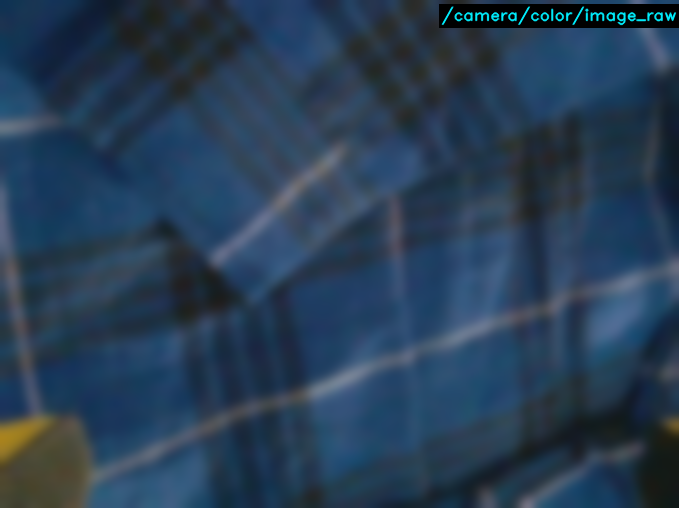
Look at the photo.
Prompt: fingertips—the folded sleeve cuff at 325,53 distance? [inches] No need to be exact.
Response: 5 in

